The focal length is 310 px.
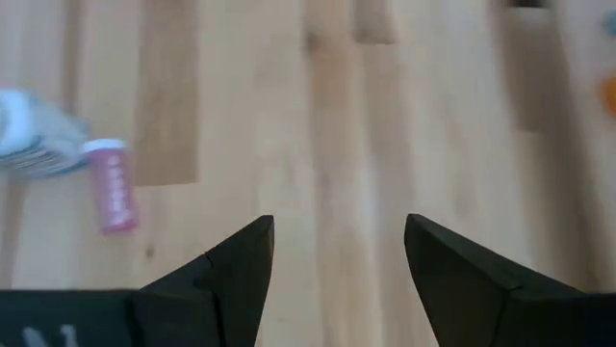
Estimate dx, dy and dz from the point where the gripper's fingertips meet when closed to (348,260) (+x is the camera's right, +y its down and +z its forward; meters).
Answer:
(0.018, 0.046, 0.126)

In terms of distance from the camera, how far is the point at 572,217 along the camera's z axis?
25.9 centimetres

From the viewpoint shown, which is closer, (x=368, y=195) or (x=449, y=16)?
(x=368, y=195)

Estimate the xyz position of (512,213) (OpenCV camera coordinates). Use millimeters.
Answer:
(166, 32, 255)

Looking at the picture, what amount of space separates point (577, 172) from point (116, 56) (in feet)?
1.309

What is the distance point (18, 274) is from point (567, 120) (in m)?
0.451

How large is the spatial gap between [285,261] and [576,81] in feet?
0.845

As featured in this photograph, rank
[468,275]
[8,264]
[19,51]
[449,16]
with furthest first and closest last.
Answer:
1. [449,16]
2. [19,51]
3. [8,264]
4. [468,275]

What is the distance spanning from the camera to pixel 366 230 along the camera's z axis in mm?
241

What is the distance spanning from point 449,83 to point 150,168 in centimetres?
25.6

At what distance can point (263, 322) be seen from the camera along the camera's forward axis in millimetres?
221

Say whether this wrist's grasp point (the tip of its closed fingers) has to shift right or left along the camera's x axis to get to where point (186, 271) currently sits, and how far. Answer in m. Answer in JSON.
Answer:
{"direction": "left", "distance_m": 0.037}

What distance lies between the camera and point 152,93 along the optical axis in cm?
24.4

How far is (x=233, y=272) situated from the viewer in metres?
0.068

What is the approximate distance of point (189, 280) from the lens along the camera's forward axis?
62 millimetres

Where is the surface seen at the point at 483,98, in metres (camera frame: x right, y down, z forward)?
(0.152, -0.067, 0.272)

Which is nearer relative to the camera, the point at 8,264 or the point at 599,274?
the point at 8,264

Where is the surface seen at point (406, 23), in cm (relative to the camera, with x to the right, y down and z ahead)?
(8.6, -13.7, 27.9)

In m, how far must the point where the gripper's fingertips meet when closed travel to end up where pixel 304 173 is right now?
0.138

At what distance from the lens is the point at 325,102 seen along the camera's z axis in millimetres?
257

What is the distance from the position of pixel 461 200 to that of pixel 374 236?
7.9 centimetres

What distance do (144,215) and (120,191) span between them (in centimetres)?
2.6

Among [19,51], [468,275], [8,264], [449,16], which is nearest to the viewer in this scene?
[468,275]

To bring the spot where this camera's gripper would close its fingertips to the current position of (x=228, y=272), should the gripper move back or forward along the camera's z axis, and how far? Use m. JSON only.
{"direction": "back", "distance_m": 0.043}

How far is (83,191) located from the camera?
8.88 inches

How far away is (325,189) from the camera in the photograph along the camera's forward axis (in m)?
0.244
